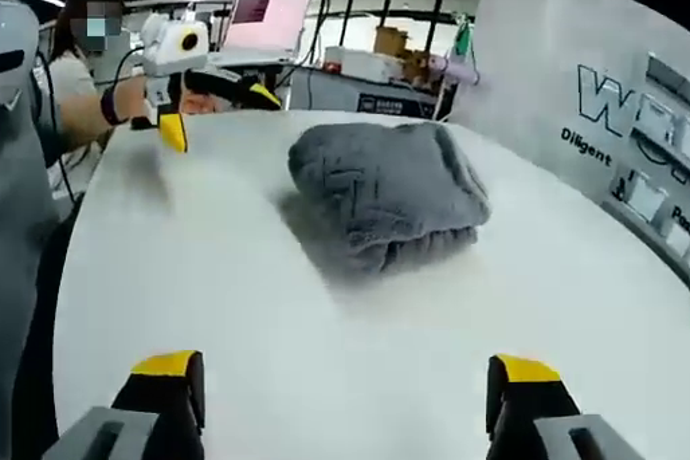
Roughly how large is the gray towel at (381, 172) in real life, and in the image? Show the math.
Physical size: about 15.4 cm
Endpoints: (350, 124), (436, 258)
Apparent size = sqrt((436 - 350)^2 + (258 - 124)^2) = 159 px
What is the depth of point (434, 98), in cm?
238.5
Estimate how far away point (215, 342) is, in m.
0.145
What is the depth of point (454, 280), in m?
0.239
